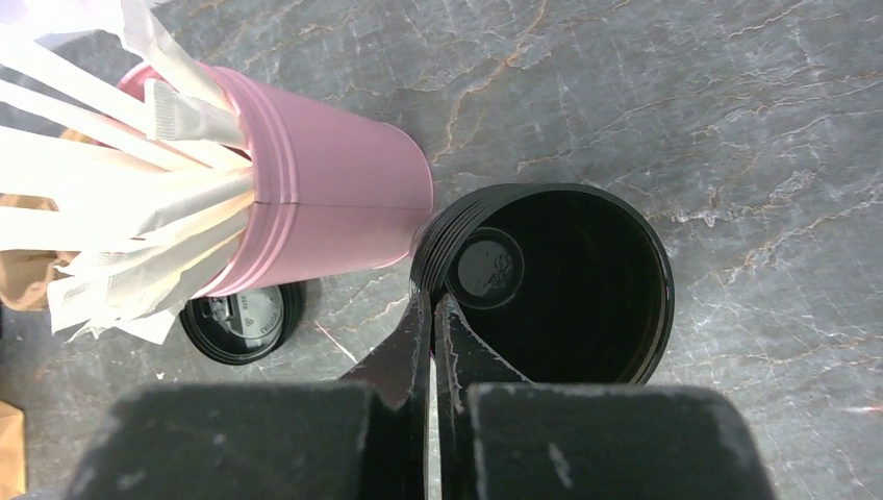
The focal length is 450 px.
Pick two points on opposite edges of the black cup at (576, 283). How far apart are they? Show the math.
Physical size: about 9.5 cm
Opposite edges: (412, 283), (672, 283)
Size in the image = 672 - 412 = 260 px
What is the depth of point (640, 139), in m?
0.253
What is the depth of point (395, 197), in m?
0.261
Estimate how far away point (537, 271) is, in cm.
21.8
